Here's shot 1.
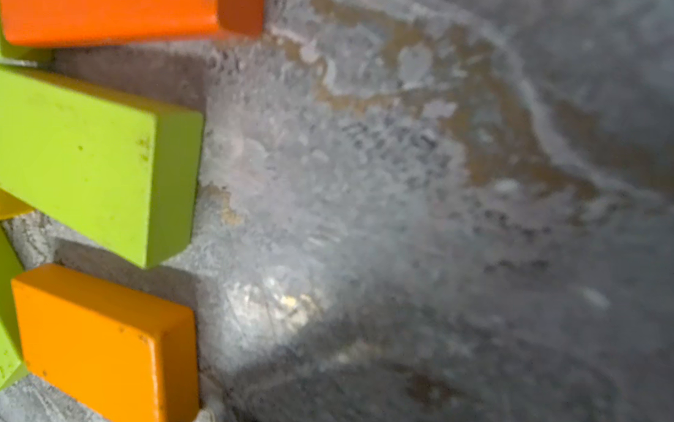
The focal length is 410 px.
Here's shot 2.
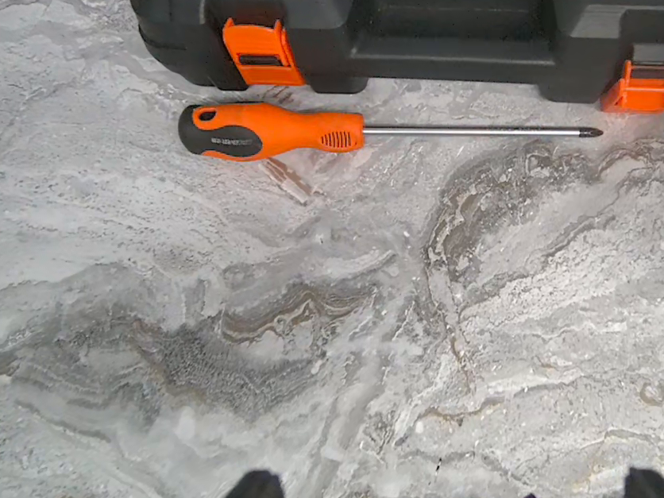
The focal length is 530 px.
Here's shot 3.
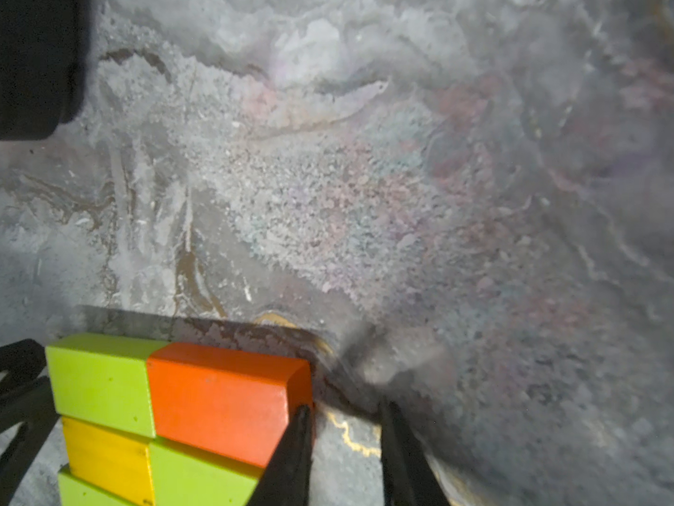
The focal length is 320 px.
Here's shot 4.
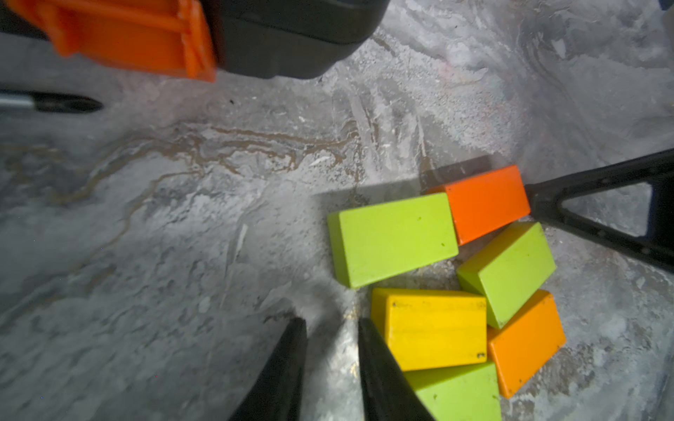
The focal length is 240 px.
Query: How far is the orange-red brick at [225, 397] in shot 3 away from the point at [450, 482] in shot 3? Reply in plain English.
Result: Roughly 7.1 cm in a straight line.
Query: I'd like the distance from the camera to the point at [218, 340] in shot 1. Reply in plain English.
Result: Roughly 9.0 cm.
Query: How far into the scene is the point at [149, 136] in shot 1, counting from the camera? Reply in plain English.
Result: Its depth is about 6.7 cm.
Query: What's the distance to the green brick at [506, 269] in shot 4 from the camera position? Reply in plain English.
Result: About 12.1 cm.
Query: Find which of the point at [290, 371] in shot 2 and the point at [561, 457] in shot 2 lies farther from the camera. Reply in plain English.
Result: It's the point at [290, 371] in shot 2.
